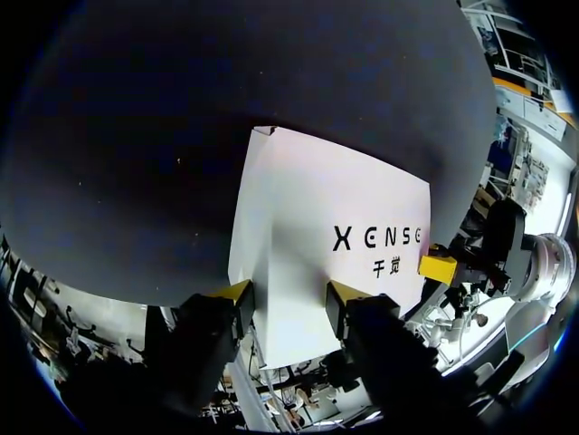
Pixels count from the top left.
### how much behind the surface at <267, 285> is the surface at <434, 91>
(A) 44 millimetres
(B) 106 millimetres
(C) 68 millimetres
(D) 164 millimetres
(C) 68 millimetres

